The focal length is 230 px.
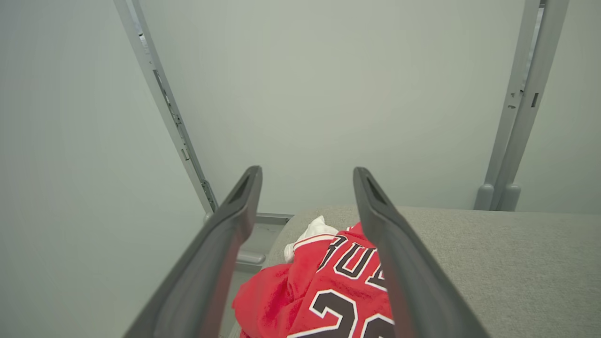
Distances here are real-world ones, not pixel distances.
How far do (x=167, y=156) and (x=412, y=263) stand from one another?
25.79 inches

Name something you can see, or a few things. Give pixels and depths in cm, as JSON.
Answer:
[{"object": "pale grey-green wall", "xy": [329, 94], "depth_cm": 65.1}]

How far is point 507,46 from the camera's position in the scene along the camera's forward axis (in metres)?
0.49

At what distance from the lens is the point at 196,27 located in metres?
0.66

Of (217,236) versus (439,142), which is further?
(439,142)

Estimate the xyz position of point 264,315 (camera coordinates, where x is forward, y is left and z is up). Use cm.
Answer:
(21.2, 3.3, -14.5)

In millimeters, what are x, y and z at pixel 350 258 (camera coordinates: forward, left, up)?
(228, -51, -98)

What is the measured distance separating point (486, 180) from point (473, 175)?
39mm

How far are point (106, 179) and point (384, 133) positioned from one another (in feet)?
2.25

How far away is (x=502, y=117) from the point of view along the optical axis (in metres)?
0.56

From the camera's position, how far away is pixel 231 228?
0.07 meters

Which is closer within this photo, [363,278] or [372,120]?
[363,278]

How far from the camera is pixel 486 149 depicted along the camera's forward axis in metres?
0.60

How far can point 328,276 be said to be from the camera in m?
0.21

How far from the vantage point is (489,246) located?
1.079ft

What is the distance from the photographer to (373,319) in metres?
0.18

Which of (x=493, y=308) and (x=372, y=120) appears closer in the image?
(x=493, y=308)

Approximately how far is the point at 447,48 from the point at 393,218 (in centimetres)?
61.5
